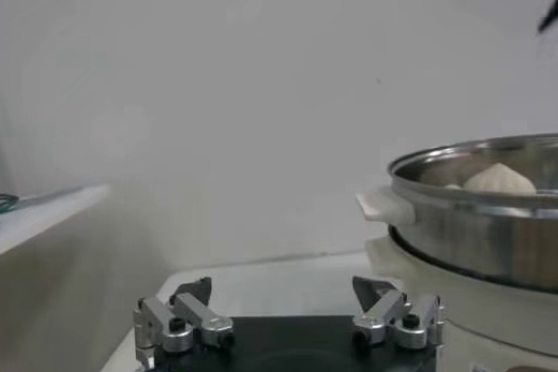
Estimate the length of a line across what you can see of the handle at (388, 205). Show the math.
Actual size ≈ 5.1 cm
Opposite edges: (360, 205), (412, 205)
Apparent size = 412 − 360 = 52 px
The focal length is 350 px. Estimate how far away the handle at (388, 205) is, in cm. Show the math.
Depth = focal length × actual size ÷ apparent size = 350 × 5.1 ÷ 52 = 34.3 cm
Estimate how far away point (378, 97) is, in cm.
63.6
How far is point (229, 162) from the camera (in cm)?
68.8
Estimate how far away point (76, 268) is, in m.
0.770
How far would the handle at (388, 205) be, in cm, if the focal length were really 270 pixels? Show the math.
Depth = focal length × actual size ÷ apparent size = 270 × 5.1 ÷ 52 = 26.5 cm
